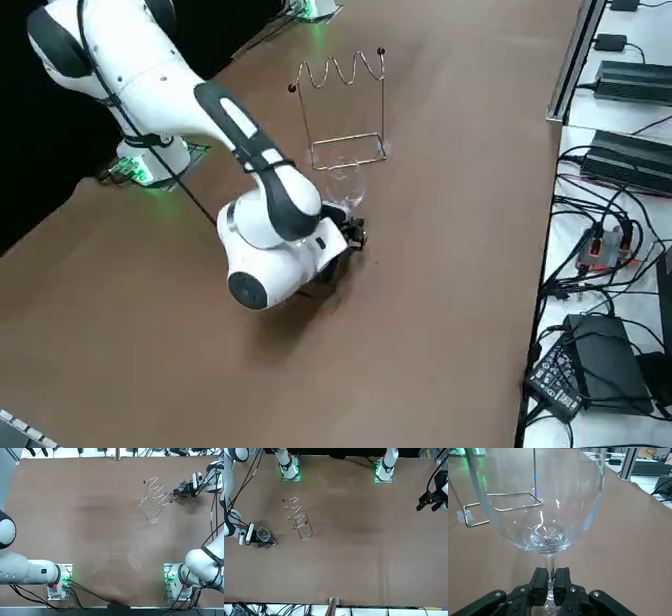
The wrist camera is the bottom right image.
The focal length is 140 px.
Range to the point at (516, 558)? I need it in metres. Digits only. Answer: 0.245
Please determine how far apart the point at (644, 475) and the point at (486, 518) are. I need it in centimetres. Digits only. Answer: 88.5
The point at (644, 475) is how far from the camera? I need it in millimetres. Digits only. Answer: 804
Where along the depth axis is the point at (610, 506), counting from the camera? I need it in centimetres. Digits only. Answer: 43.8
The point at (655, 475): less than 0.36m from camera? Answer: no
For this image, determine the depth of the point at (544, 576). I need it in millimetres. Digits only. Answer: 129
